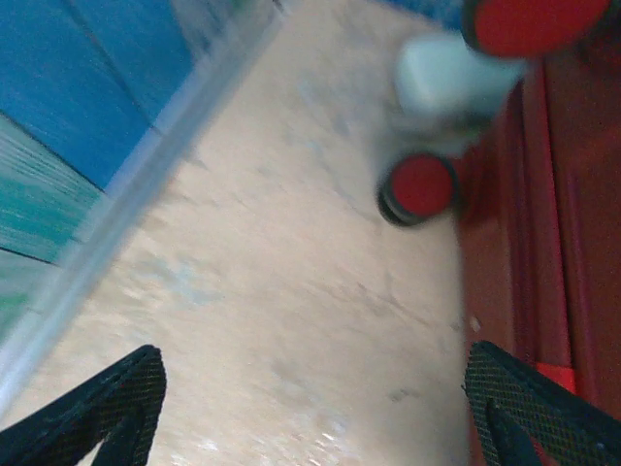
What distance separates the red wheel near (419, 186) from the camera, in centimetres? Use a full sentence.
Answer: In camera coordinates, the red wheel near (419, 186) has a depth of 28.9 centimetres.
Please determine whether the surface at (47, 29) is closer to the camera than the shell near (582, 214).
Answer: No
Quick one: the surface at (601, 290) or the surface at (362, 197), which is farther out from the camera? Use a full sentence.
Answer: Of the surface at (362, 197) and the surface at (601, 290), the camera is farther from the surface at (362, 197).
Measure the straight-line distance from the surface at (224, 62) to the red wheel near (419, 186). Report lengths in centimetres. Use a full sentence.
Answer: The red wheel near (419, 186) lies at a distance from the surface at (224, 62) of about 25.3 centimetres.
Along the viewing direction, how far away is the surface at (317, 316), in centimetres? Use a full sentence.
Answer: The depth of the surface at (317, 316) is 30.4 centimetres.
